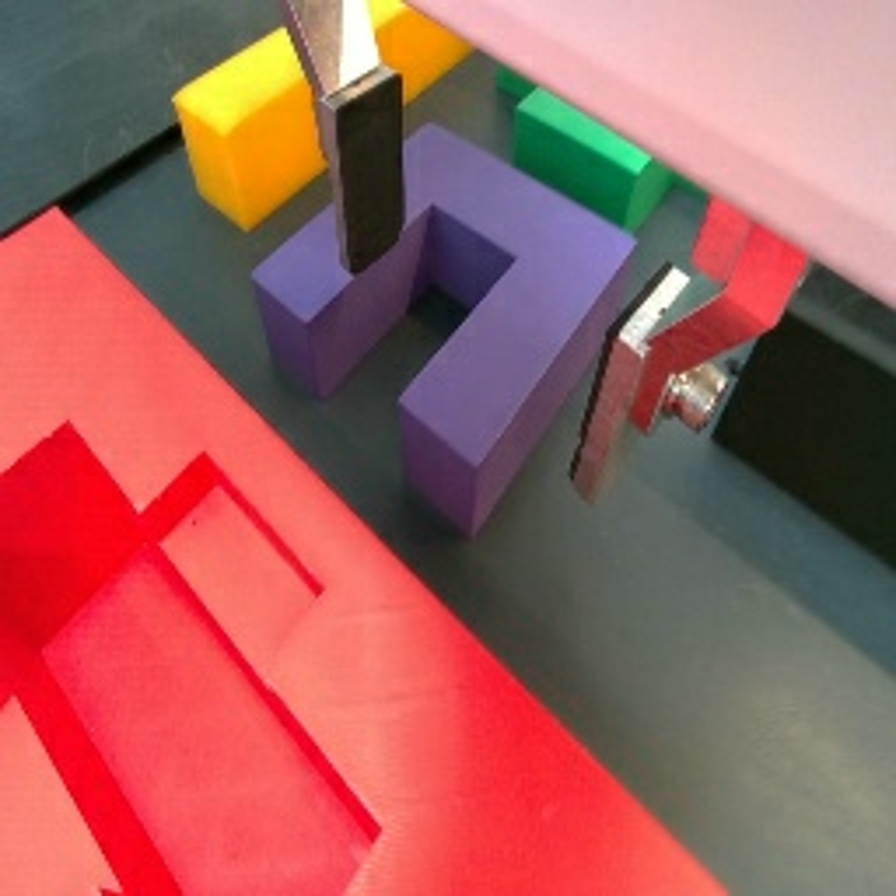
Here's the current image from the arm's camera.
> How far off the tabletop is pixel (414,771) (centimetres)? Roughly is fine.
5
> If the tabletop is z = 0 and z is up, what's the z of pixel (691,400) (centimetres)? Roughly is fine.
7
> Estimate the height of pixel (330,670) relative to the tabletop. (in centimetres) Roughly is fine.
5
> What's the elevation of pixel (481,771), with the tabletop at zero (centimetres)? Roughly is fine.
5
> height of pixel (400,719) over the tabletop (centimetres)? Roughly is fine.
5
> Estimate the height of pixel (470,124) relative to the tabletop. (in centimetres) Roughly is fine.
0
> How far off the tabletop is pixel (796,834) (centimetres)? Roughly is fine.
0
